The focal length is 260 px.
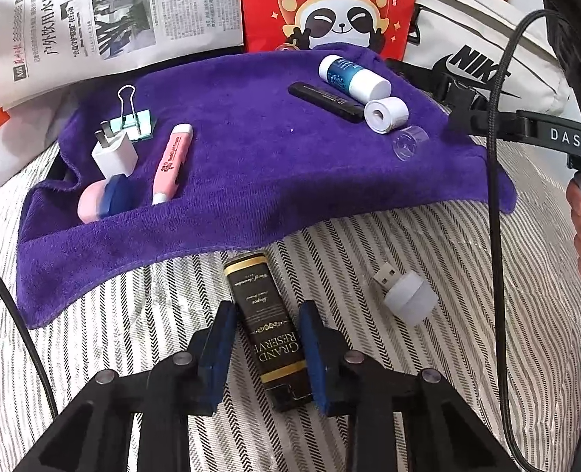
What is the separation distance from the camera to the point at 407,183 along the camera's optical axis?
144 mm

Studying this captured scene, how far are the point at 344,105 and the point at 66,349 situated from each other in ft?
0.91

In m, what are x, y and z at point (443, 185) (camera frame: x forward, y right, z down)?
(0.156, 0.106, -0.035)

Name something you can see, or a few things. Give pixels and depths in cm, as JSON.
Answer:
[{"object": "purple cloth", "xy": [271, 168], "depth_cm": 17.0}, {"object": "binder clip", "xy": [135, 122], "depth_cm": 17.9}, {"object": "white USB light", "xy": [407, 293], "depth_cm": 11.2}]

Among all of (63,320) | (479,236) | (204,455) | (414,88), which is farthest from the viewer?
(414,88)

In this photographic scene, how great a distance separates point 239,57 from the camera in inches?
8.86

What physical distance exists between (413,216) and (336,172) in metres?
0.07

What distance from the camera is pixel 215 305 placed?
0.12 metres

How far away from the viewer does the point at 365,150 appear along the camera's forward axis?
190 millimetres

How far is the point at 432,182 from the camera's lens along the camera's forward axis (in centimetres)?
15.0

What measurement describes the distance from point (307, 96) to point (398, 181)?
137 mm

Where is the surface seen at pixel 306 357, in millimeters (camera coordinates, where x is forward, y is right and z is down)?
(96, 7, 48)

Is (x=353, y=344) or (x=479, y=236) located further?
(x=479, y=236)

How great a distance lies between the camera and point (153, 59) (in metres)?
0.19

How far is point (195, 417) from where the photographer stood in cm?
9.2

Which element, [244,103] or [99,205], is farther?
[244,103]

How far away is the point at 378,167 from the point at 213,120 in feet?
0.48

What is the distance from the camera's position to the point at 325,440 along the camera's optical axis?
0.294ft
